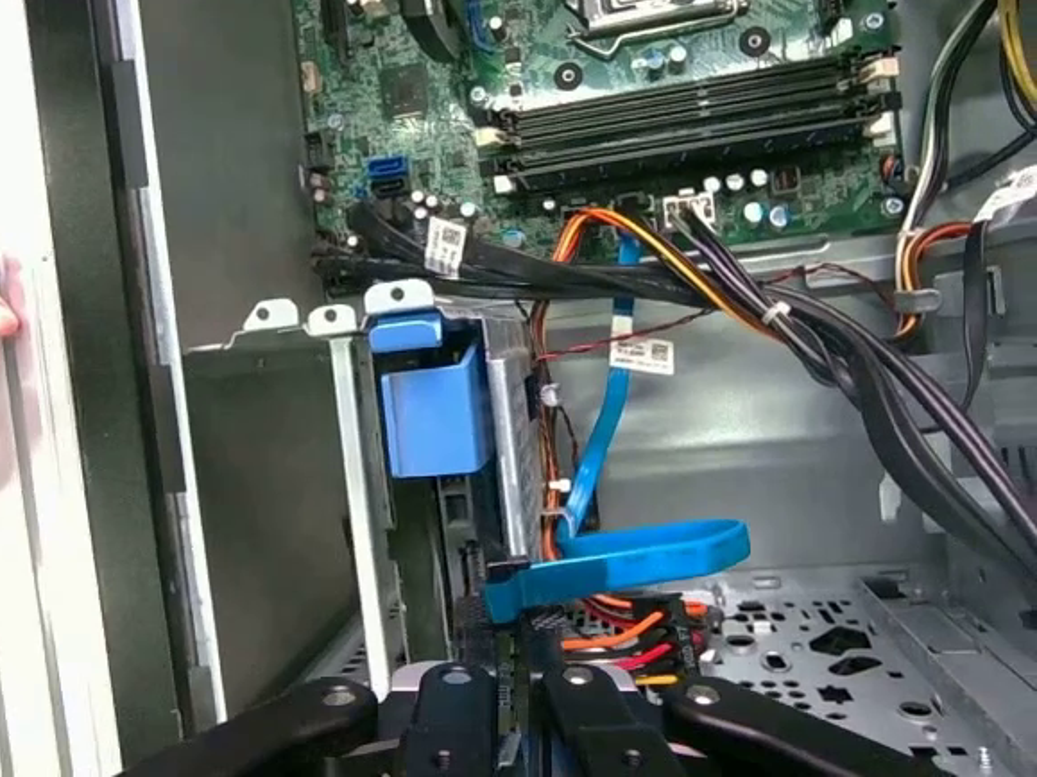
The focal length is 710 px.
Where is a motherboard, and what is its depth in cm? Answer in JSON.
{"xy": [509, 74], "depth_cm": 30.6}
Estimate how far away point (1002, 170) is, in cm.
27.6
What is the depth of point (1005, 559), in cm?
17.5
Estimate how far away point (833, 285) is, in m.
0.290
